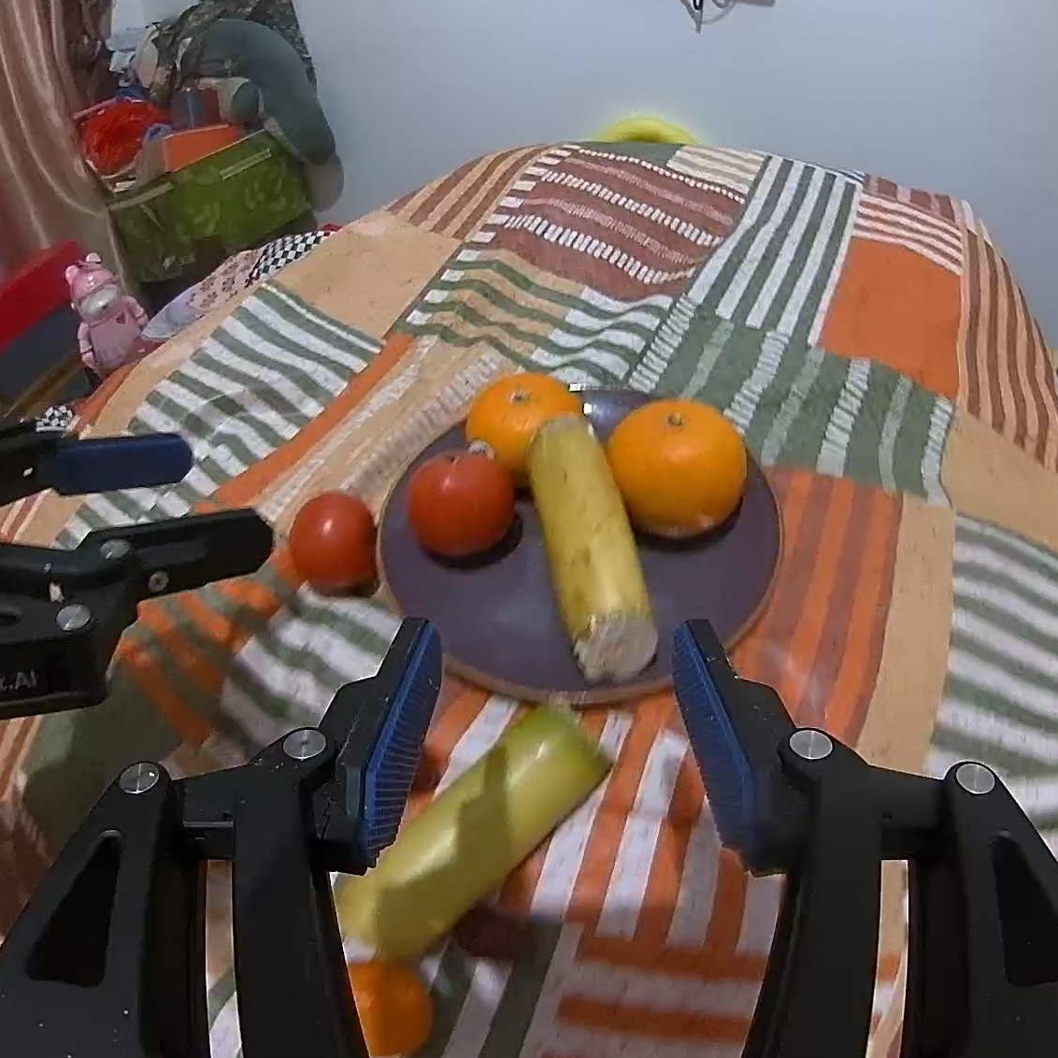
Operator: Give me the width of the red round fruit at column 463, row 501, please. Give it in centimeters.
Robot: It measures about 5.0 centimeters.
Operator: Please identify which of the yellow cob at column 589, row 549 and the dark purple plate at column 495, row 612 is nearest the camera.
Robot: Pretty sure it's the yellow cob.
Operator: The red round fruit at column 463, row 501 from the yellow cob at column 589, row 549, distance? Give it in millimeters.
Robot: approx 66 millimeters
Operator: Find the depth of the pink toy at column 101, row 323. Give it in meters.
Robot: Roughly 0.707 meters from the viewpoint.
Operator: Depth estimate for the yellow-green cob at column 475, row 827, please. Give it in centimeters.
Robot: Looks like 15.9 centimeters.
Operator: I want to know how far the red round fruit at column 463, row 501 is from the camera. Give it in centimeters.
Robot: Roughly 25.1 centimeters from the viewpoint.
